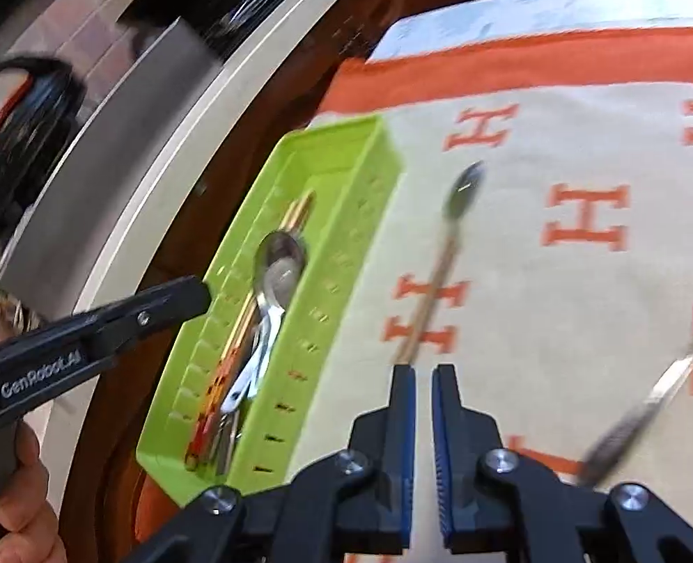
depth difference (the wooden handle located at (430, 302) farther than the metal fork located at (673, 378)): 10.1 cm
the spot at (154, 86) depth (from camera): 40.8 cm
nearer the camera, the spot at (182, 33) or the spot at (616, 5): The spot at (616, 5)
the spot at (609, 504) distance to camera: 6.1 cm
